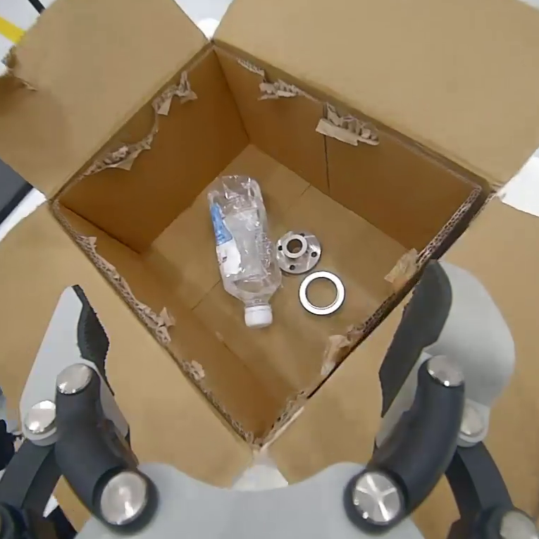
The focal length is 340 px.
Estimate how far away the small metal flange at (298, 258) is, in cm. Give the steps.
Real span ≈ 5.0 cm
Endpoints: (298, 232), (298, 275)
Apparent span = 275 − 232 = 43 px
Depth = focal length × real span ÷ apparent span = 340 × 5.0 ÷ 43 = 39.5 cm
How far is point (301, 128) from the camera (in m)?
0.353
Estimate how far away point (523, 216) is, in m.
0.207
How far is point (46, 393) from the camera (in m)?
0.081
